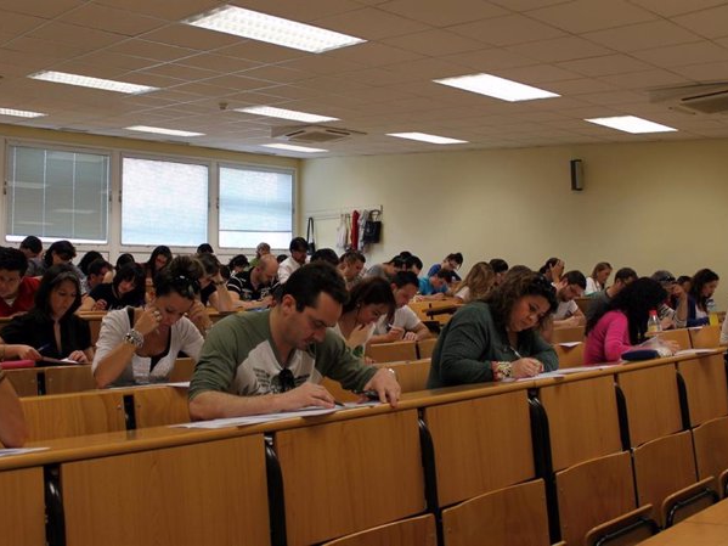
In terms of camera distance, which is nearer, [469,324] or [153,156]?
[469,324]

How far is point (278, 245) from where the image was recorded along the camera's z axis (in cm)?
1474

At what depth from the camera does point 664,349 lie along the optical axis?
4247 mm

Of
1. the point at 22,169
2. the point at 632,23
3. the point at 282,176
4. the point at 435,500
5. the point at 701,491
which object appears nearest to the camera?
the point at 435,500

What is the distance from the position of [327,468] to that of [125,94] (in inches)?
294

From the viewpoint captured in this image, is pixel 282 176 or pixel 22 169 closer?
pixel 22 169

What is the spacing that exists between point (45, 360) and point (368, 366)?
1714 millimetres

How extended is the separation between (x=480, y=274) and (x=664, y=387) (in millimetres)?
3284

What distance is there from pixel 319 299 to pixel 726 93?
621 centimetres

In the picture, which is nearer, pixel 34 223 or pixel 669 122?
pixel 669 122

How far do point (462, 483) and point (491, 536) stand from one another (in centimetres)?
22

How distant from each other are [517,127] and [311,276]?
7.98 metres

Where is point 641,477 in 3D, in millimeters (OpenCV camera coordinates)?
(1070, 788, 3088)

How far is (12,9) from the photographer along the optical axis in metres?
5.75

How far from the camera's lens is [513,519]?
2513 mm

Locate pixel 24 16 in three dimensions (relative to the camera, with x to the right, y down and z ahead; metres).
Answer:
(-2.49, -1.88, 5.93)

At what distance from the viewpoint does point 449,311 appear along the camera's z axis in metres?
7.88

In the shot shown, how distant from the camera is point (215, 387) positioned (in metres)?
2.48

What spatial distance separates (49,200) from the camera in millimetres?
11880

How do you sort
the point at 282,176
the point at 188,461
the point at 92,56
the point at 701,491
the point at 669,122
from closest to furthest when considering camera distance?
the point at 188,461 → the point at 701,491 → the point at 92,56 → the point at 669,122 → the point at 282,176

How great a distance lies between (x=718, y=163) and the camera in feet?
34.0

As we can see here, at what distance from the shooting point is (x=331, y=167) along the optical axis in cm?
1430

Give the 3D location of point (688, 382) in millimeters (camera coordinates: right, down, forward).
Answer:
(1626, 548, 4004)
